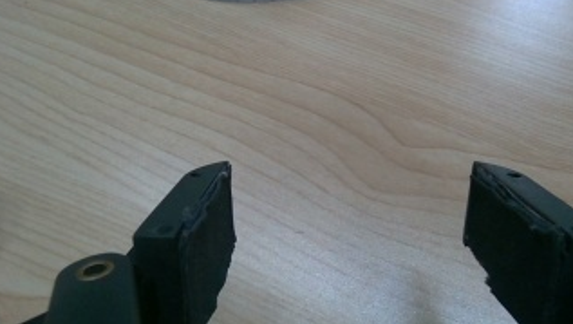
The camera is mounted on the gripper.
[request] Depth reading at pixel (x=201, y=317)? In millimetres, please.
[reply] 76 millimetres.
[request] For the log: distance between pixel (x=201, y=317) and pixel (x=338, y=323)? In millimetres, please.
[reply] 64 millimetres.
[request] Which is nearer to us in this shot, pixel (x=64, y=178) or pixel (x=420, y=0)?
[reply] Pixel (x=64, y=178).
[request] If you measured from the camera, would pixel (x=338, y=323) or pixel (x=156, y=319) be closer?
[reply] Pixel (x=156, y=319).
